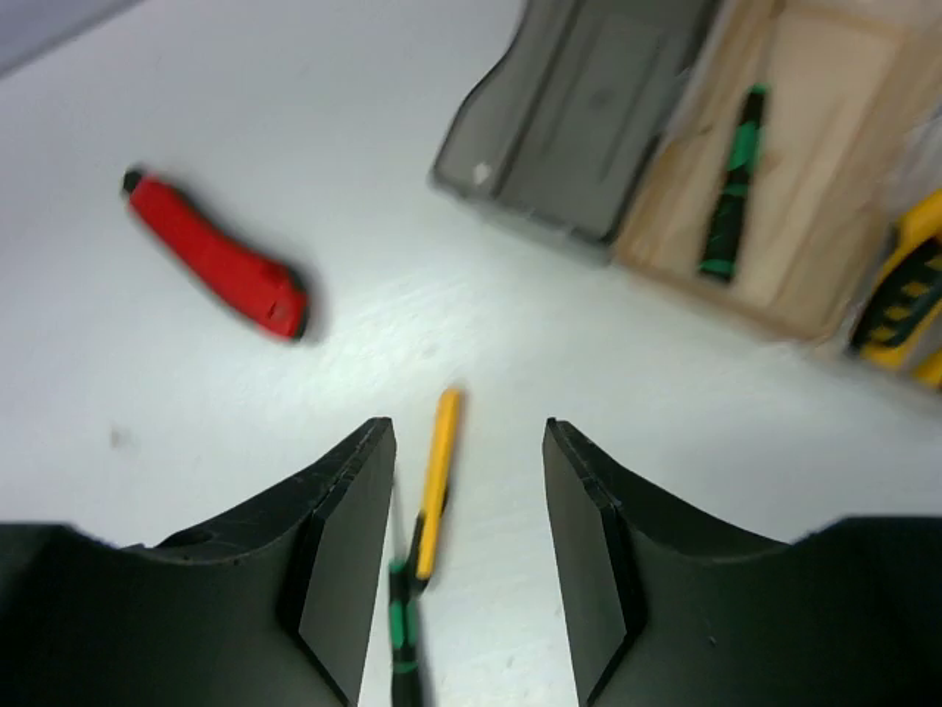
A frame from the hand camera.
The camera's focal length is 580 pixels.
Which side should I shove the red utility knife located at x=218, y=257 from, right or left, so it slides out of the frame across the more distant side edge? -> left
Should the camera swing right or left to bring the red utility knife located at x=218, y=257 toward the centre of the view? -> left
